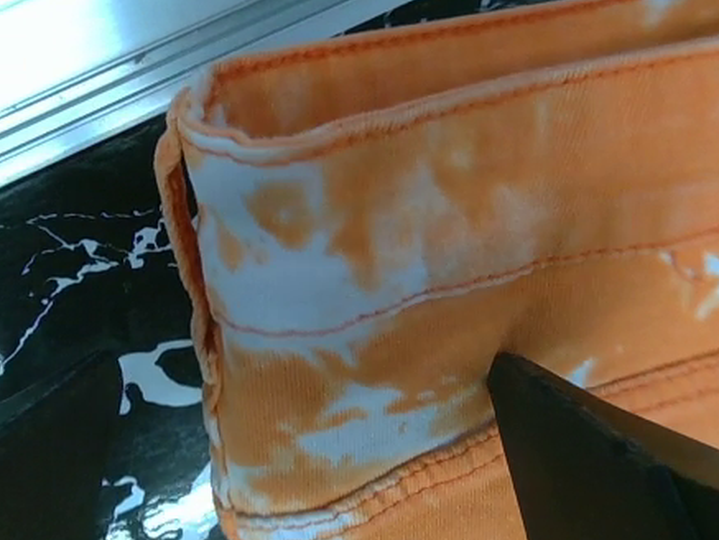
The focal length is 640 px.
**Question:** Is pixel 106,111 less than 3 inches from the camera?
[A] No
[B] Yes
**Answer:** [A] No

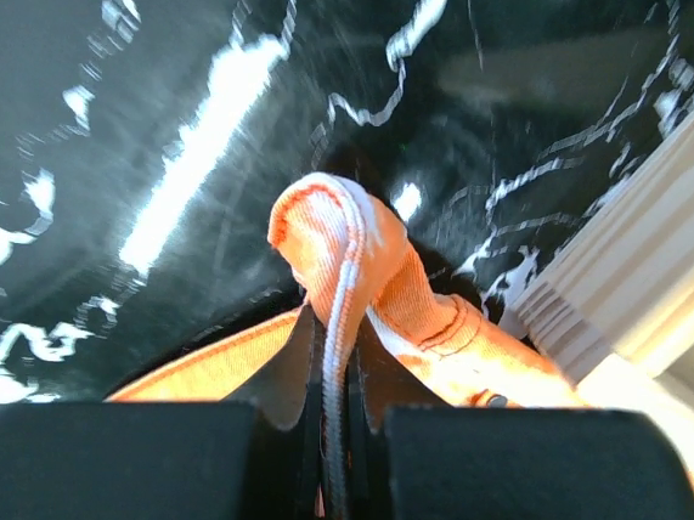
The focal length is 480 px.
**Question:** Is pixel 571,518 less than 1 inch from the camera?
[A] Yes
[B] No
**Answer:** [B] No

